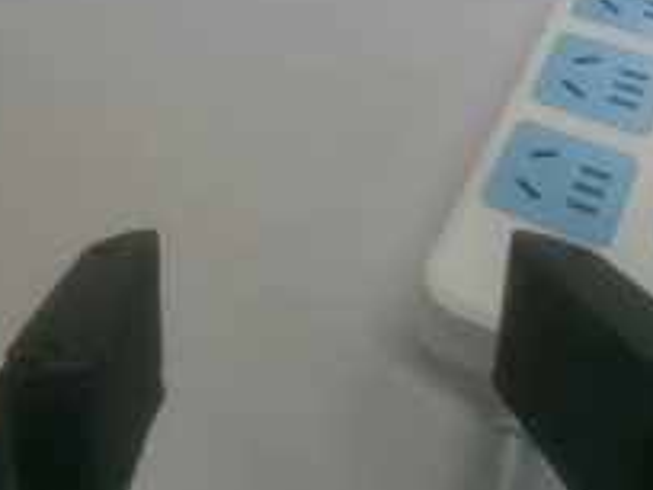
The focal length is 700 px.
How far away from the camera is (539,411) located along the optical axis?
0.092 m

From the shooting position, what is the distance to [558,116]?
0.667 feet

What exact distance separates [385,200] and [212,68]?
0.087m

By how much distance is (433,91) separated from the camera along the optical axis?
25.1 centimetres

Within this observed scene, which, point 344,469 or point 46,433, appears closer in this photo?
point 46,433

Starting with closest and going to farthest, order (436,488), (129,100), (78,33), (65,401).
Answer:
(65,401), (436,488), (129,100), (78,33)

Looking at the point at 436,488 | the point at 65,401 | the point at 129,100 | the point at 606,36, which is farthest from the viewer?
the point at 129,100

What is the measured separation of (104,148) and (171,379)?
91mm

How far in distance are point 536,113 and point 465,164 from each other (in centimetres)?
3.4

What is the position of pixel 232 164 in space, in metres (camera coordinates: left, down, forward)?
(0.032, -0.027, 0.233)

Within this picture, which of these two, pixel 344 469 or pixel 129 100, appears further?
pixel 129 100

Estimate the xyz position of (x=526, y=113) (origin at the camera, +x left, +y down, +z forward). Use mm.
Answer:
(-57, -38, 205)

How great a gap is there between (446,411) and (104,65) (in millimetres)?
177

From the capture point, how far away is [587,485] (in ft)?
0.271

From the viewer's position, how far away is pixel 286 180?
229 millimetres

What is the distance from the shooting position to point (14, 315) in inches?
7.93

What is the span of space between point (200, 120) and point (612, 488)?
0.642 ft

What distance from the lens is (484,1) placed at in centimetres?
27.7

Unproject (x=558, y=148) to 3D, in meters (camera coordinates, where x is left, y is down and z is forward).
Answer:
(-0.063, -0.027, 0.197)

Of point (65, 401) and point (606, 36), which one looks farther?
point (606, 36)

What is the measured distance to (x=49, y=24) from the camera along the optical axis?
27.3 cm

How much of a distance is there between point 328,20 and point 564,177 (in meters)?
0.124

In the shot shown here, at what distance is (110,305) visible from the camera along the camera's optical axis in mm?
79
